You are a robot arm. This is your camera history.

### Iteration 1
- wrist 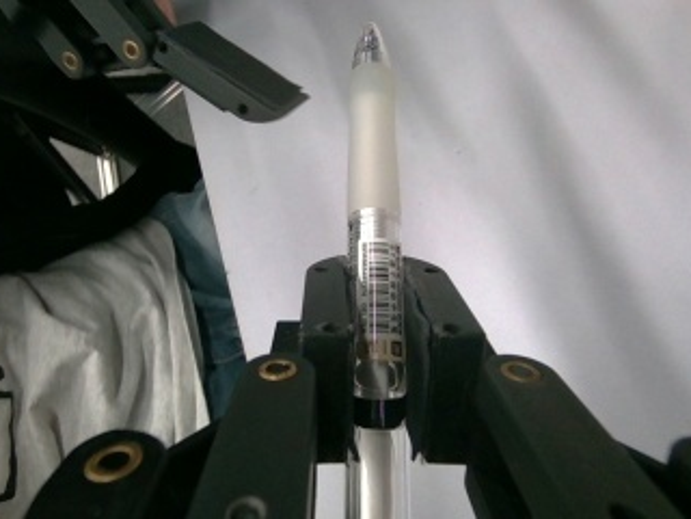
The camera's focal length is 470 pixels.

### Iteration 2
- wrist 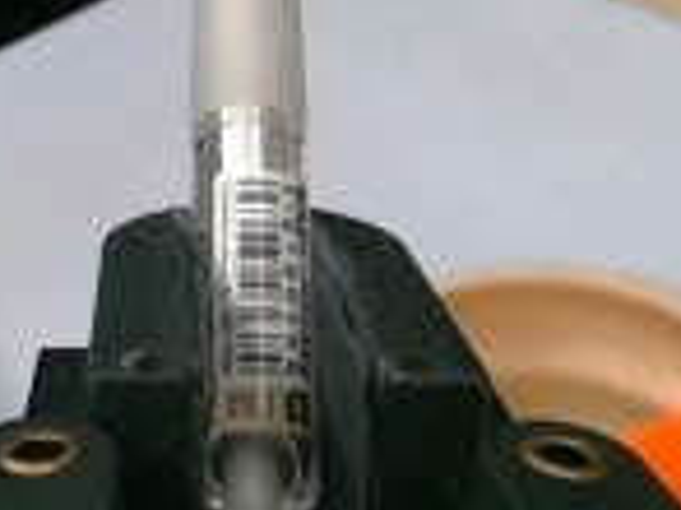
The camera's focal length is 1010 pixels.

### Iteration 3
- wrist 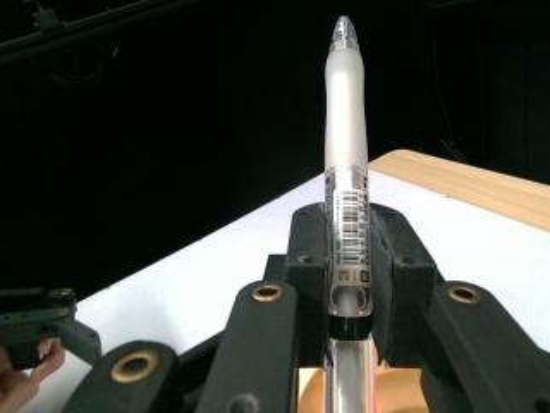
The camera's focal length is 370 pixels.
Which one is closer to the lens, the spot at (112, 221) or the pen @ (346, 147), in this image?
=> pen @ (346, 147)
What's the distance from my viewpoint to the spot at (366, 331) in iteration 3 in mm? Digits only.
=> 85
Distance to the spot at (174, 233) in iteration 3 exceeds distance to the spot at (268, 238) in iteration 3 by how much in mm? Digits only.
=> 598
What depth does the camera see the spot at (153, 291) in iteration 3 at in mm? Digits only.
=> 447
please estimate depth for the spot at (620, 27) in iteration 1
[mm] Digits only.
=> 171
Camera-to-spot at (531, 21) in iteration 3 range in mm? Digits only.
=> 1024
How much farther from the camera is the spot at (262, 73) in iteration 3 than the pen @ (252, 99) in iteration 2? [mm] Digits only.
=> 939
